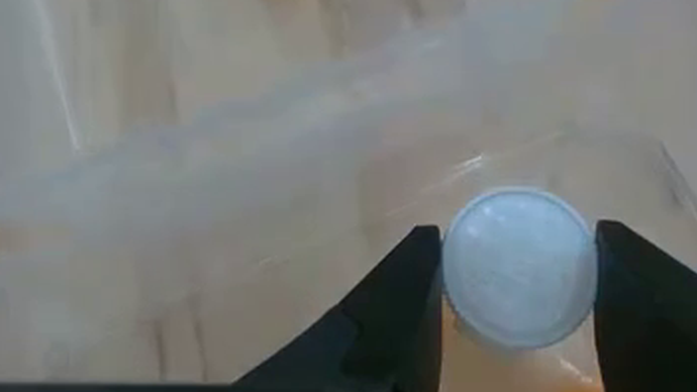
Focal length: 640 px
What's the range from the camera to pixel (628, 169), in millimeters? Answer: 174 millimeters
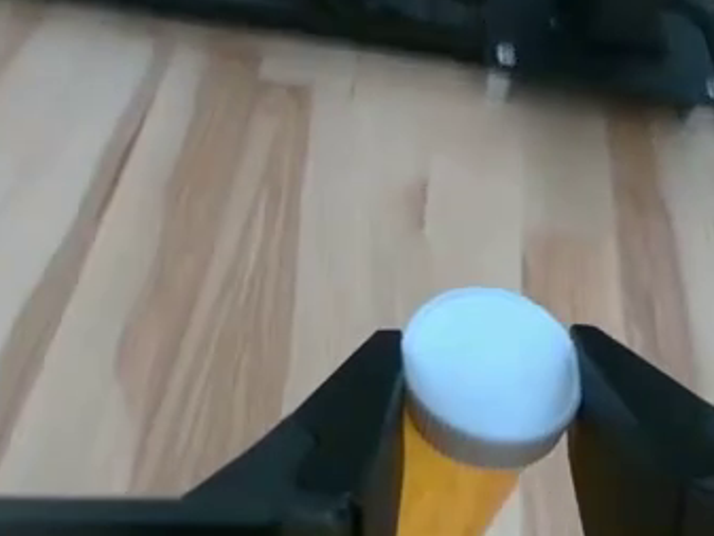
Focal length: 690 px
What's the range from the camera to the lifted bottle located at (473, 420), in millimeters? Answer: 90 millimeters
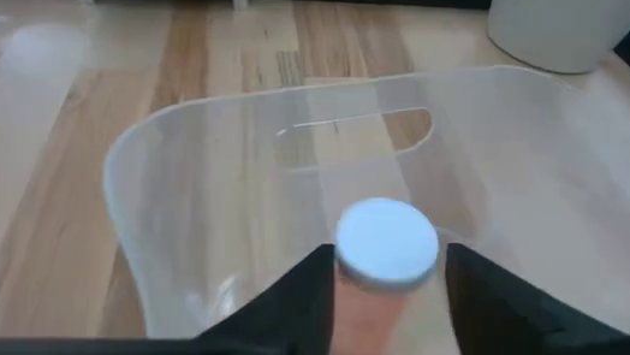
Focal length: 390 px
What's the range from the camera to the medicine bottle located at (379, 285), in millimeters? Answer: 95 millimeters
